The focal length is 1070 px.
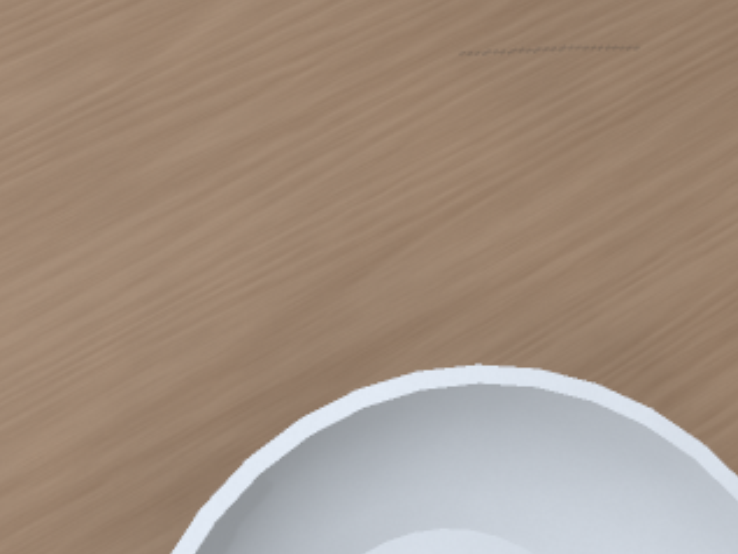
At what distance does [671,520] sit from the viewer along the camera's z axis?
0.190m

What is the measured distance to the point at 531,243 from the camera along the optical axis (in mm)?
215

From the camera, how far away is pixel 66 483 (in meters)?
0.192

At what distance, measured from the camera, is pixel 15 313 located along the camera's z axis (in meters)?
0.195

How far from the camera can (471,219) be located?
21.4 centimetres

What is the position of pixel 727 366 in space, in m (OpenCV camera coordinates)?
(0.072, 0.018, 0.219)

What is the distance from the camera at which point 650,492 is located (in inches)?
7.44

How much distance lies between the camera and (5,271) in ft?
0.641

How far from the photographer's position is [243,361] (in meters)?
0.201

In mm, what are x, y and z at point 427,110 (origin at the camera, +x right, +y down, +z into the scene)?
(12, -34, 216)

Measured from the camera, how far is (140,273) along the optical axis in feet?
0.656
